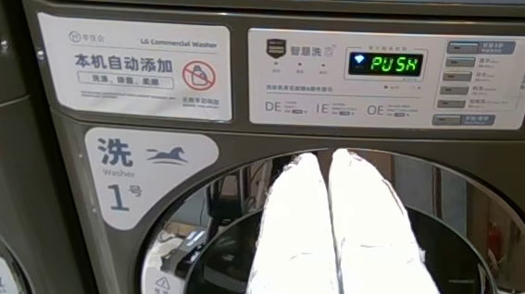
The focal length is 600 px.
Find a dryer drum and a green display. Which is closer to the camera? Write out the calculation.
Dryer drum: pixel (478, 244), depth: about 72.1 cm
Green display: pixel (367, 62), depth: about 56.7 cm
Compare the depths: 56.7 < 72.1
Closer to the camera: green display
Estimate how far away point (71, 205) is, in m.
0.799
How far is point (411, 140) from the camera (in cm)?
62.4
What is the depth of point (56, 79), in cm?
61.4
